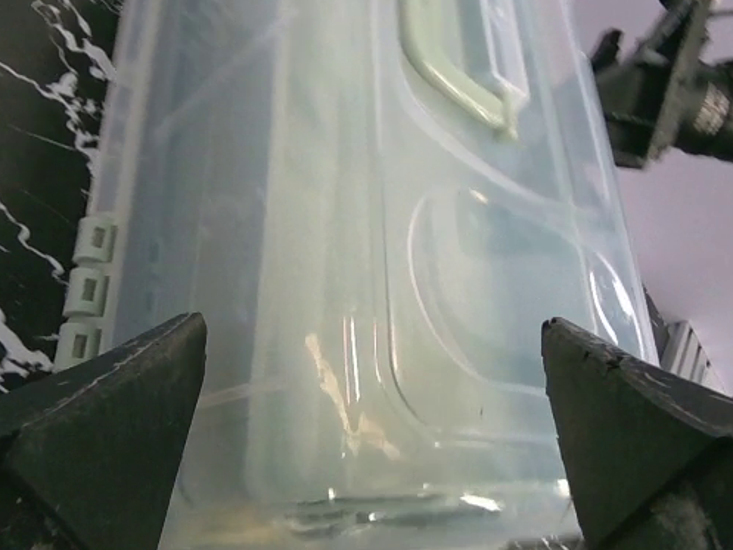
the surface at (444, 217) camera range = 203 mm
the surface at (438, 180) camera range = 207 mm
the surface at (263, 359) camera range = 147 mm
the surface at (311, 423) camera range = 147 mm
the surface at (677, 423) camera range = 83 mm
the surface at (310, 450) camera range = 144 mm
